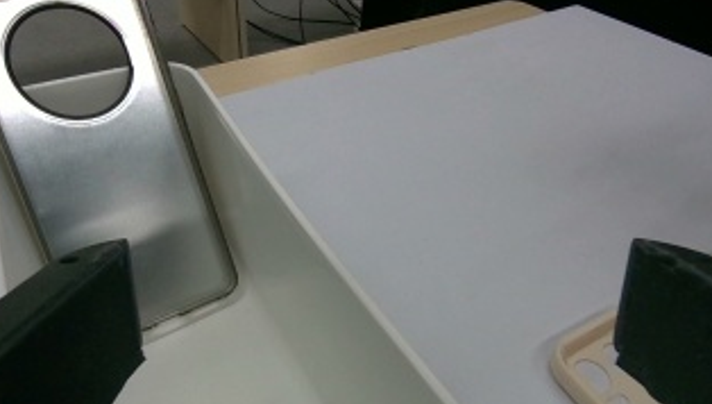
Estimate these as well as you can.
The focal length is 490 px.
how far past point [1, 169] is point [509, 7], depth-wise
(Unit: inches) Tell me briefly.
It's 18.9 in deeper.
point [64, 171] vs point [477, 14], which is further away
Tell me briefly.
The farther one is point [477, 14].
Estimate the distance between the camera and point [239, 144]. (Unit: inches) Tell me briefly.
7.9 in, roughly.
If you stretched a string from point [615, 296] straight to point [400, 314], how long would it be, in inches? Tell me briefly.
It's about 5.0 in.
What is the distance between the camera and point [400, 314], in inches? Tell me briefly.
It's about 10.1 in away.
Compute the norm of the vector from point [509, 7] to point [64, 171]. (Unit: inches) Tell me briefly.
~24.7 in
What depth would a depth sensor at the camera report for point [615, 296], in inches? Tell me briefly.
Around 11.1 in.
What's the length of the vector from point [477, 14] to point [239, 144], in inches? Tell me briefly.
I'd say 21.4 in.
